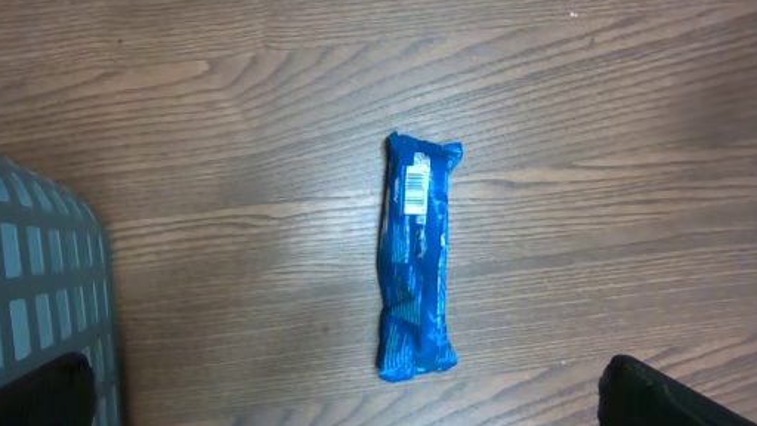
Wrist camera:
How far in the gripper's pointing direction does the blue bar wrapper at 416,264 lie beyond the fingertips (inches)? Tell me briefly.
Estimated 9.5 inches.
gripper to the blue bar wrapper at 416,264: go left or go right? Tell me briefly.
My answer: right.
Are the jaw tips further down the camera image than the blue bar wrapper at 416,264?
Yes.
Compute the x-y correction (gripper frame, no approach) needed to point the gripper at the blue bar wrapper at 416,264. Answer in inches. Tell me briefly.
Shift 2.2 inches to the right and 4.9 inches down.
